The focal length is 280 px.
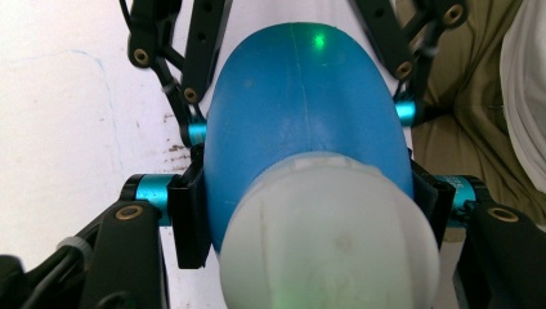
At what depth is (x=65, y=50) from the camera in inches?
11.39

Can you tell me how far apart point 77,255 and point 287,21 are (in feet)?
0.881

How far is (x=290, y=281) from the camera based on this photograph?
0.170 feet

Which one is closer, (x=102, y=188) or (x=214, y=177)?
(x=214, y=177)

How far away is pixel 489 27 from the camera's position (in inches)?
13.78

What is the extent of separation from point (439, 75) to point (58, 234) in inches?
20.61

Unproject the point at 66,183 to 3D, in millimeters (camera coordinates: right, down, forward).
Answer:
(-225, 31, 301)

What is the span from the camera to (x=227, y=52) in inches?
11.04

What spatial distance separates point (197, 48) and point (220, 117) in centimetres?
5.4

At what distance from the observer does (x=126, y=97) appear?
29.1 cm

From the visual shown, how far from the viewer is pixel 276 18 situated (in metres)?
0.276

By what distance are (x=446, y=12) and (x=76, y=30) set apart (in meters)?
0.332

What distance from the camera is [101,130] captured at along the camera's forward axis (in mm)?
295

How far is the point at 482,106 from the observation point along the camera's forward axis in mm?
367

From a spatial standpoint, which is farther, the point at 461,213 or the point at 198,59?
the point at 198,59

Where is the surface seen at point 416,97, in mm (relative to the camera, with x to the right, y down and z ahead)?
(69, -28, 134)

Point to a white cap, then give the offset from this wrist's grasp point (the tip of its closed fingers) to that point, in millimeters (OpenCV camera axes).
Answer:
[322, 246], offset (0, 10, -60)

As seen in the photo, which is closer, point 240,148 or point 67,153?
point 240,148
